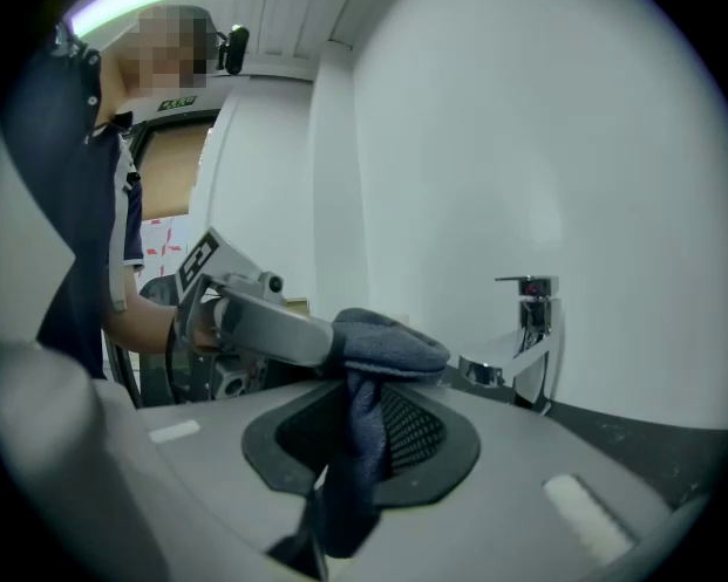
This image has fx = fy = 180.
### Which has more distance from the camera: point 271,296 or point 237,182?
Point 237,182

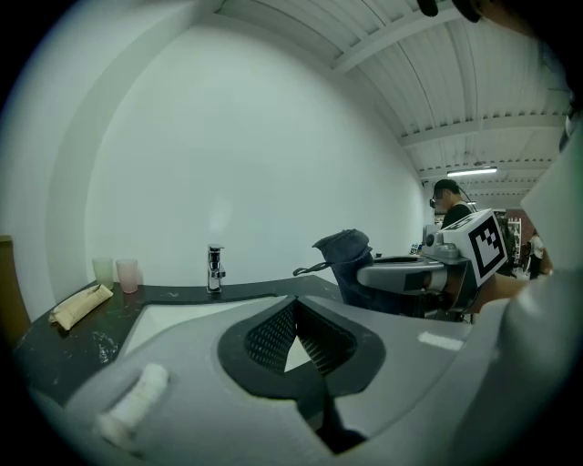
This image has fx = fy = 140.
### Which has more distance from the camera: the cloth at 348,256 or the faucet at 216,268?
The faucet

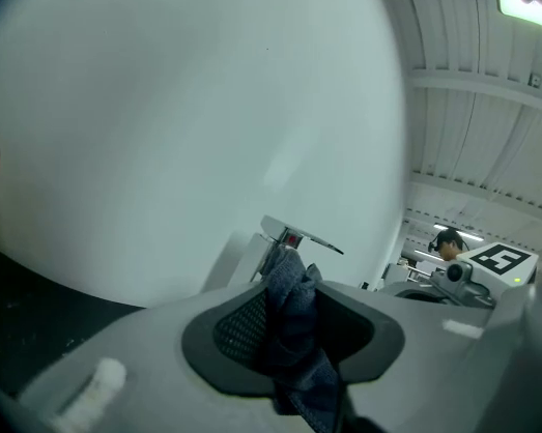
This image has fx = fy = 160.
### Which has more distance from the camera: the cloth at 292,334 or point 162,278?
Point 162,278

